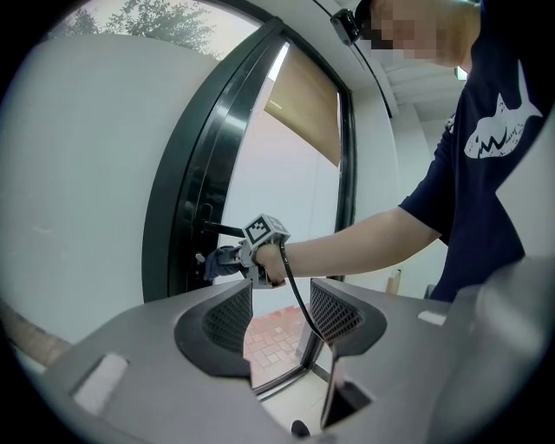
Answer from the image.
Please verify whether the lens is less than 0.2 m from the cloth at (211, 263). Nope.
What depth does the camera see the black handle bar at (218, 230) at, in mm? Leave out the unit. 300
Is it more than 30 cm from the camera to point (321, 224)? Yep.
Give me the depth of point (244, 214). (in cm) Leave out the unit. 42.4
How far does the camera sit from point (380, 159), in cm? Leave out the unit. 71.1
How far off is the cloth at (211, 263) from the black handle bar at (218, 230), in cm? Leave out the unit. 11.3
